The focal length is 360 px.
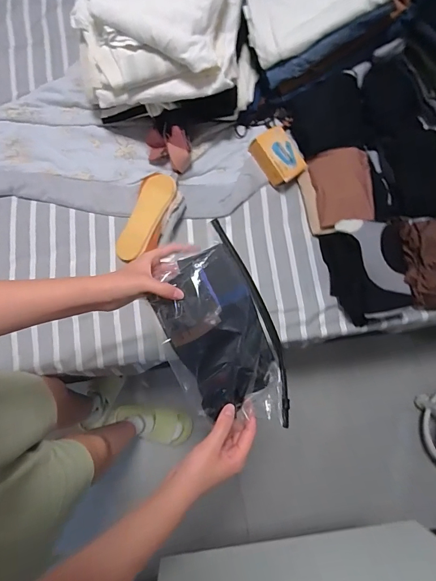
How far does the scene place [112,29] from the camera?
2.006 ft

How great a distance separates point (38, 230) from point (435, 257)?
2.780 ft

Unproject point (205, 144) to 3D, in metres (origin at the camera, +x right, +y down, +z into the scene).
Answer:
(-0.033, -0.347, 0.836)

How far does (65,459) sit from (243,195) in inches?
25.02

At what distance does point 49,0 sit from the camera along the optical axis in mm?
844

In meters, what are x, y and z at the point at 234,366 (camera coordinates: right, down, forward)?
(0.016, 0.088, 0.434)

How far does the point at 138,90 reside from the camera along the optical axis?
66.9cm

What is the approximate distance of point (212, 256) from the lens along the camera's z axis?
1.435 ft

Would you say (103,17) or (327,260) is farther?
(327,260)

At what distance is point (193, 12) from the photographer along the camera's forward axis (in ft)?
1.942

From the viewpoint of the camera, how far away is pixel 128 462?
1.101 metres

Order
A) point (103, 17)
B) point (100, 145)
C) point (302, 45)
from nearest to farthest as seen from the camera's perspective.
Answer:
1. point (103, 17)
2. point (302, 45)
3. point (100, 145)

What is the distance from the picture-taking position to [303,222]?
84.0 centimetres

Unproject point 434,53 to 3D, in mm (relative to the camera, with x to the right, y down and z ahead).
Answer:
(464, -519, 803)

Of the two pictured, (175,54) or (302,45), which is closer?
(175,54)

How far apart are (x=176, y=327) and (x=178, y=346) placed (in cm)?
2.9

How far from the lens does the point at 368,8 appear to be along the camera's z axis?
694mm

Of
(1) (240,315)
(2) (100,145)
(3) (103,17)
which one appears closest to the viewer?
(1) (240,315)

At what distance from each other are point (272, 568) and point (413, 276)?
58.0cm

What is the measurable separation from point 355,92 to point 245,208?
0.373 meters

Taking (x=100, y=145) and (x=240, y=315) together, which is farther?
(x=100, y=145)

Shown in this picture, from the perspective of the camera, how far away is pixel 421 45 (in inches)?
31.68

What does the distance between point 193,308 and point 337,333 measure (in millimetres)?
486
